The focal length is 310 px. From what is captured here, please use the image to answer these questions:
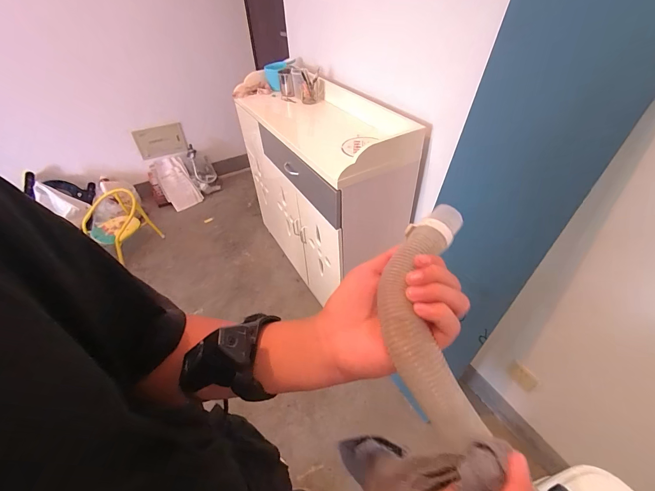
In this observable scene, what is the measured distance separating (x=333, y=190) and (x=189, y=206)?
66.37 inches

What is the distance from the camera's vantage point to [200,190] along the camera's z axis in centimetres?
231.6

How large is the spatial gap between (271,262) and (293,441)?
98.5 cm

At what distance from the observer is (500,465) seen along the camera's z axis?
205 mm

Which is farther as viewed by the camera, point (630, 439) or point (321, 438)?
point (321, 438)

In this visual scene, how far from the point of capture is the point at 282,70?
1423mm

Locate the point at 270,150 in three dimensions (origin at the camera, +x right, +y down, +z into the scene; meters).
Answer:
(-0.246, -0.411, 1.348)

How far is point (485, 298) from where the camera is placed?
0.844 meters

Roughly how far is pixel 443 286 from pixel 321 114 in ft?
4.027

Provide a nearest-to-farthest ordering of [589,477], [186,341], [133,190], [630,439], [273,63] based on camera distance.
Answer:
[186,341]
[589,477]
[630,439]
[273,63]
[133,190]

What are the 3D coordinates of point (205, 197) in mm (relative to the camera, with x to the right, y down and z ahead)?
(-909, -362, 2334)

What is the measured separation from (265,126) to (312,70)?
0.351m

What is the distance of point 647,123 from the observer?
53.0 cm

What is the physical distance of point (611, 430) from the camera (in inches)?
33.27

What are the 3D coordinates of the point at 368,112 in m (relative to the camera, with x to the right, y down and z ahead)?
(0.149, -0.489, 1.146)

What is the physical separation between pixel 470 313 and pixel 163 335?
81.2 cm

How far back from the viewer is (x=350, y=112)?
1.231m

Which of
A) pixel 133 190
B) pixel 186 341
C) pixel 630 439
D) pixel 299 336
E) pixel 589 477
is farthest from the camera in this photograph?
pixel 133 190

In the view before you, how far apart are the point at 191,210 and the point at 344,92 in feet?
4.948

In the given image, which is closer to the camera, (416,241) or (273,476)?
(416,241)

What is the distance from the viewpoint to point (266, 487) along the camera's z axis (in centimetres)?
42.0

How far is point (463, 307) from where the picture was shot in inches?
9.76

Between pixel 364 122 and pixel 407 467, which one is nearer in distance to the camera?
pixel 407 467
